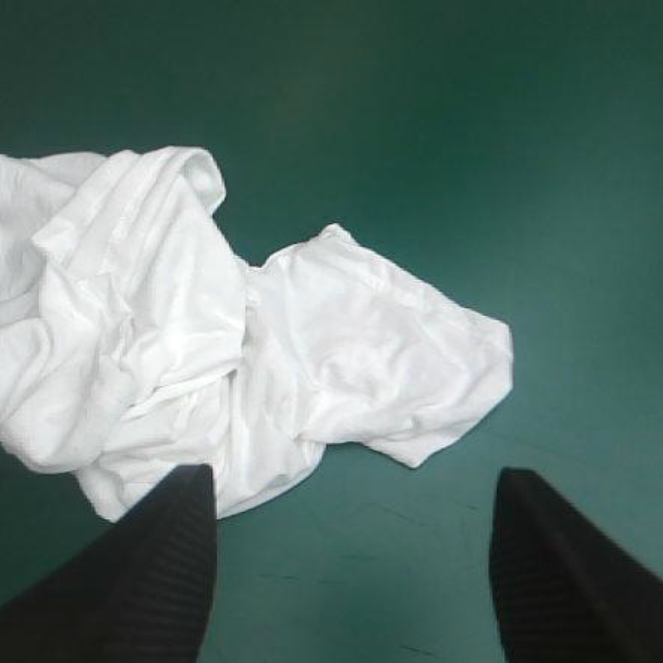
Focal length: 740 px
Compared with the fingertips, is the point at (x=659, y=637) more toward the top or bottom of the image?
bottom
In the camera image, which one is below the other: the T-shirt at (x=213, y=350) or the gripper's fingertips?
the gripper's fingertips
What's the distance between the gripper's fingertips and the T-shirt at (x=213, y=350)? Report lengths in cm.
30.4 cm
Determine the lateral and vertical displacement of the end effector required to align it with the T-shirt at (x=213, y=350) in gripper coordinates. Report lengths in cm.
left: 7.7 cm and down: 8.8 cm
